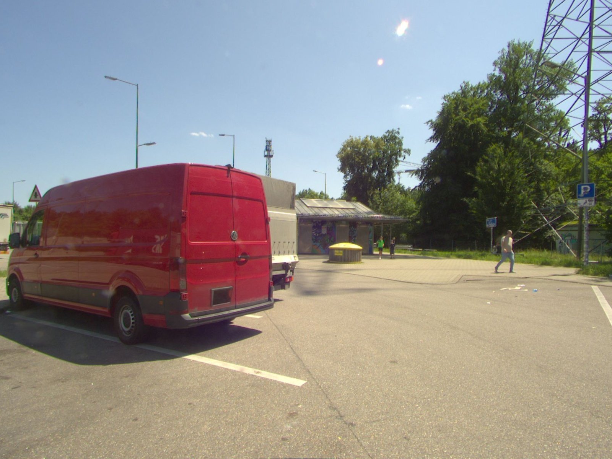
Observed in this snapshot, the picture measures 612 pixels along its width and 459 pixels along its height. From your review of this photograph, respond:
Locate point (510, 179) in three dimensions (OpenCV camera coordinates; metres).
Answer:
(17.16, -3.98, 32.09)

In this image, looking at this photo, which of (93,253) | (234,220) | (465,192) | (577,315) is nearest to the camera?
(234,220)

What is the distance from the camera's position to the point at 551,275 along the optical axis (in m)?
15.6

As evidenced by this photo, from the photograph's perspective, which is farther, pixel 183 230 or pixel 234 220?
pixel 234 220

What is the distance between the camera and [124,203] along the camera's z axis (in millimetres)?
5626

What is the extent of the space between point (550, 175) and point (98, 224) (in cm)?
5537

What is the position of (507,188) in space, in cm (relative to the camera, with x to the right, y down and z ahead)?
(1648, -325, 3131)

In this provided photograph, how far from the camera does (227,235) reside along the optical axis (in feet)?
17.7

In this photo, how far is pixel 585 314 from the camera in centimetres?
768

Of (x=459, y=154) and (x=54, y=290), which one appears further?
(x=459, y=154)

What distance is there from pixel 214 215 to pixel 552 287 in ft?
38.0

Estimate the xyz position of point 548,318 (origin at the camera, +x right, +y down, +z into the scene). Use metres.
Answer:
(4.62, 1.63, 7.25)

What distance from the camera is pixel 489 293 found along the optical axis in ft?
34.4

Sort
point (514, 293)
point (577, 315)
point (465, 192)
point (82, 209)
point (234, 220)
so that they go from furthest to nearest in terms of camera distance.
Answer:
point (465, 192)
point (514, 293)
point (577, 315)
point (82, 209)
point (234, 220)

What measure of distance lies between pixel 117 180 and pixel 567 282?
14370mm

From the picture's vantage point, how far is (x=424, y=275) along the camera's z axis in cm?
1557

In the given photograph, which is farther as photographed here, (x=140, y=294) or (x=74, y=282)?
(x=74, y=282)

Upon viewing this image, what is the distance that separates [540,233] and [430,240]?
14.2 meters

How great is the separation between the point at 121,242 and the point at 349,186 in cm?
6029

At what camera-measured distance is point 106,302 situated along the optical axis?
223 inches

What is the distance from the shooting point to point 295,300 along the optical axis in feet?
31.0

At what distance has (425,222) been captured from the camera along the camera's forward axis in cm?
5551

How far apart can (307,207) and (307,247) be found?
328 cm
